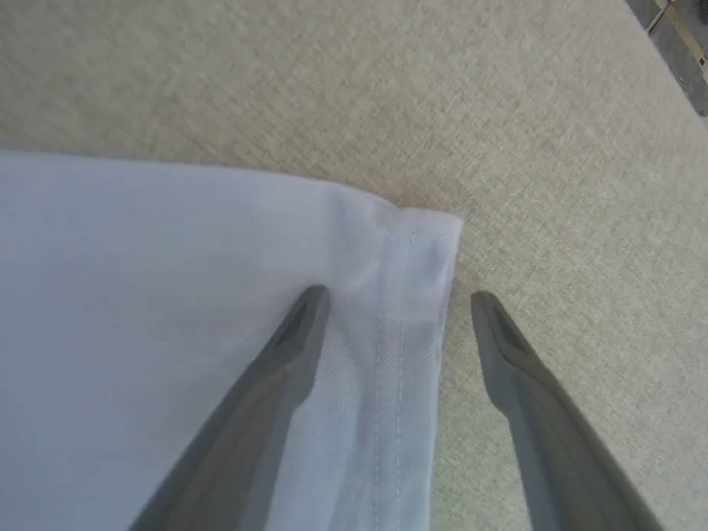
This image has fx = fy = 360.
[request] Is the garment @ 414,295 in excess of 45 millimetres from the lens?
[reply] Yep.
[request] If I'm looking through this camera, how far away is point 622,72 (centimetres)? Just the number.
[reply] 11
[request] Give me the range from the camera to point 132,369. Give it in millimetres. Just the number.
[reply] 93
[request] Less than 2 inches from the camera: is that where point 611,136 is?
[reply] Nope.
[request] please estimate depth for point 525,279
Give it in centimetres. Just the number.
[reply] 12
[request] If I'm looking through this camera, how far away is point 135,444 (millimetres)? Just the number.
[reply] 91
